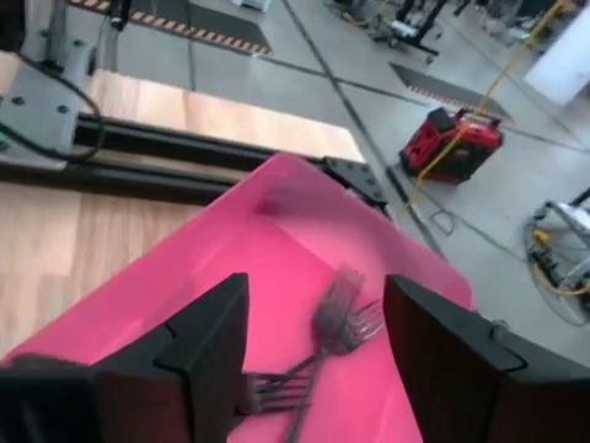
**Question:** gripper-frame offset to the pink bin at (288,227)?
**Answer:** 0.4cm left, then 7.1cm down, then 23.4cm forward.

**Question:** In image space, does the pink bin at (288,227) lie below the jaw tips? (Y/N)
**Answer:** N.

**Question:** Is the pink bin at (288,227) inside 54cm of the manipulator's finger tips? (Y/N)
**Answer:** Y.

